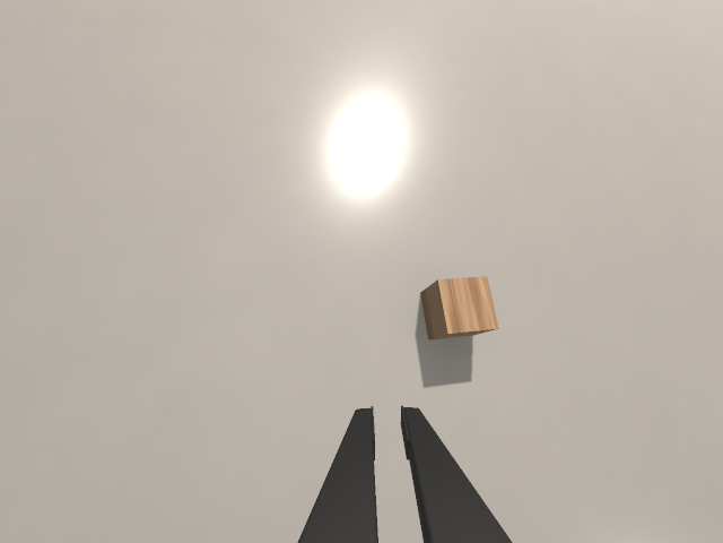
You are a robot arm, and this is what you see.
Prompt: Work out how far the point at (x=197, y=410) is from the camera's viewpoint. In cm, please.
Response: 20.2 cm

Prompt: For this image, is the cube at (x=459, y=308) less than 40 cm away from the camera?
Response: Yep

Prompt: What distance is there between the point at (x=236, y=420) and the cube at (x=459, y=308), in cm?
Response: 15.2 cm

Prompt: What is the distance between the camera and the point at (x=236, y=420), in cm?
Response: 20.4 cm

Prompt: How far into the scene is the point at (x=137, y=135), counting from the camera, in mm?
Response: 249 mm

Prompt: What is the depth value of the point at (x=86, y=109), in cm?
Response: 24.9 cm

